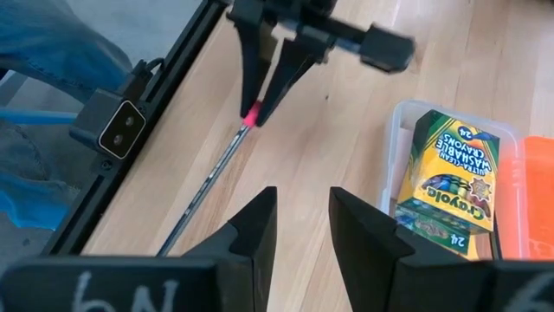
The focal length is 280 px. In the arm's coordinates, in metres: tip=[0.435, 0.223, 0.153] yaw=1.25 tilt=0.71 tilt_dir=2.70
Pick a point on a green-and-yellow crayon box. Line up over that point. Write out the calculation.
Green-and-yellow crayon box: pixel (448, 183)
Where the gripper would land: (270, 235)
Error right in the picture ~ 0.152 m
Error up in the picture ~ 0.041 m
Picture right, in the arm's axes = (cos(yaw), sin(yaw)) = (cos(1.25), sin(1.25)) = (0.315, 0.949)
Picture up, in the arm's axes = (-sin(yaw), cos(yaw)) = (-0.949, 0.315)
Move = error right * picture right + error up * picture up = 0.152 * (0.315, 0.949) + 0.041 * (-0.949, 0.315) = (0.009, 0.157) m
New position = tip + move = (0.435, 0.223) + (0.009, 0.157) = (0.444, 0.380) m
Distance to move = sqrt(0.009**2 + 0.157**2) = 0.157 m
Lined up already (within 0.02 m)? 0.157 >= 0.02, so no
